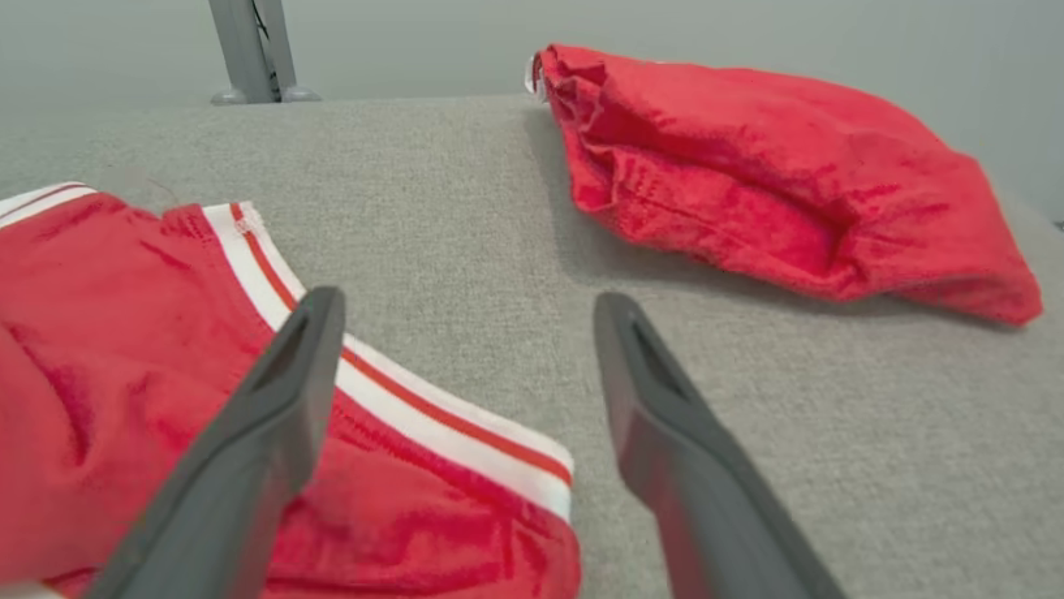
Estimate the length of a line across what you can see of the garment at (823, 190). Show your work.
Actual size ~ 15.3 cm
Endpoints: (563, 134), (1009, 230)
Size in pixels = sqrt((1009 - 563)**2 + (230 - 134)**2) = 456 px
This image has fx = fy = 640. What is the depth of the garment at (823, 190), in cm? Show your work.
Depth = focal length * actual size / size in pixels = 640 * 15.3 / 456 = 21.5 cm
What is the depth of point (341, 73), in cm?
62.5
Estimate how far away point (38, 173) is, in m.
0.28
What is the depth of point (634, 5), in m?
0.59
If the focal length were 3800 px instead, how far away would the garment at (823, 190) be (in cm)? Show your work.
Depth = focal length * actual size / size in pixels = 3800 * 15.3 / 456 = 127.5 cm
